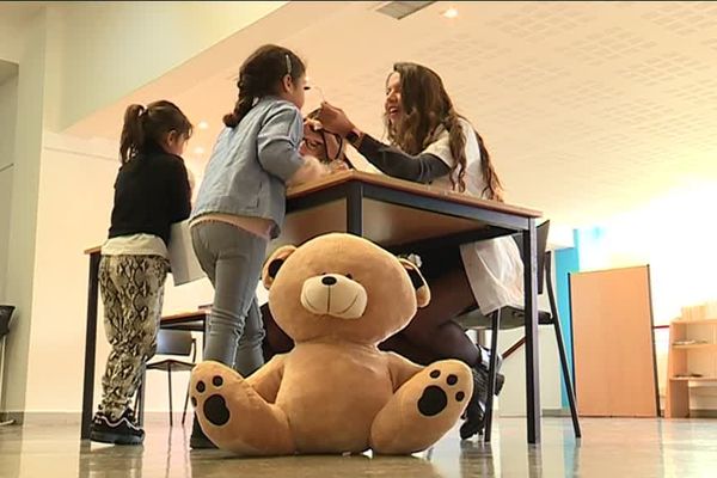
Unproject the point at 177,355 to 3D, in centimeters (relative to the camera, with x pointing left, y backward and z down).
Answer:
(91, -436, 59)

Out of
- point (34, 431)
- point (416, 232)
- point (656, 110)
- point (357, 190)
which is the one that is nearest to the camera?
point (357, 190)

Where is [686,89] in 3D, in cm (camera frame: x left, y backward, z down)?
(-160, -423, -73)

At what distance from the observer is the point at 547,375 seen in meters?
7.24

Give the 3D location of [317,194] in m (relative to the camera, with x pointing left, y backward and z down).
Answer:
(0.08, -1.60, -0.08)

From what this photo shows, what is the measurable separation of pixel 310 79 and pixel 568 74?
3.99 feet

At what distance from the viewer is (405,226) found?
181 centimetres

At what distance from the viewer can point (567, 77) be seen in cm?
406

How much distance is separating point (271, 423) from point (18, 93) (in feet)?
13.3

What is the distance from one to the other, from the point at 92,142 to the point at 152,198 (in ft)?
9.65

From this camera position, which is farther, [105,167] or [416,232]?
[105,167]

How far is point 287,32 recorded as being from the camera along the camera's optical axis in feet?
9.75

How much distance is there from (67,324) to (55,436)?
2.15 metres

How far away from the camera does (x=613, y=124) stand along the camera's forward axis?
475cm

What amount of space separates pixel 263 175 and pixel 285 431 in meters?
0.54

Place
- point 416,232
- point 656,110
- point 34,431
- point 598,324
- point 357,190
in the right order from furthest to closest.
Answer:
point 598,324 > point 656,110 > point 34,431 > point 416,232 > point 357,190

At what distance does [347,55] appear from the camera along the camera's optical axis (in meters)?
3.84

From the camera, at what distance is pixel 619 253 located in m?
7.38

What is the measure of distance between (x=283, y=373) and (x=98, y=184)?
12.0 ft

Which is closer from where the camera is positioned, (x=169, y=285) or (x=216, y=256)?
(x=216, y=256)

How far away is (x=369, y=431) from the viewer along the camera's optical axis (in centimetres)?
130

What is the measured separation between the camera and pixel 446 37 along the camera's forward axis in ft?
12.1

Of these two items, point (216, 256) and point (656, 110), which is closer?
point (216, 256)
